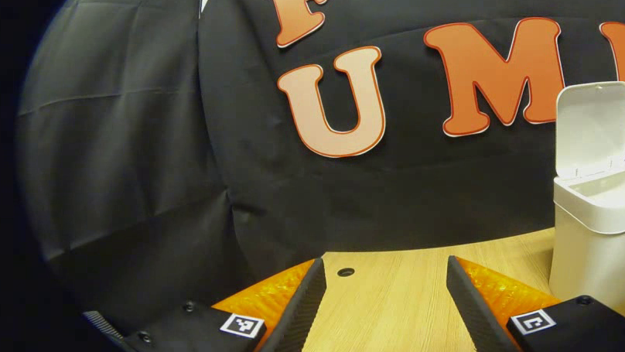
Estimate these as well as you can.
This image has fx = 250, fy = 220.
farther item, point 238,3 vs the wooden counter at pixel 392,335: point 238,3
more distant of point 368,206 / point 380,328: point 368,206
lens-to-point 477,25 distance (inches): 16
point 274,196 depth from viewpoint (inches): 34
